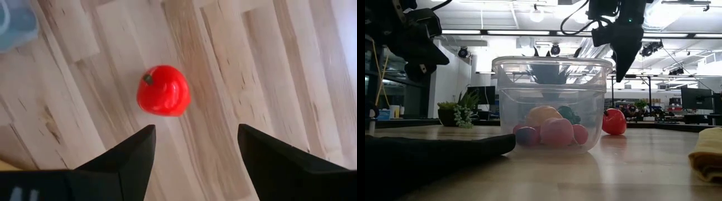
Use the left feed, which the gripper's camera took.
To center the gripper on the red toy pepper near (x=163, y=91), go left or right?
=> Going by the photo, left.
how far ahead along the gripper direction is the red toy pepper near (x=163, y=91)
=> 7.6 cm.
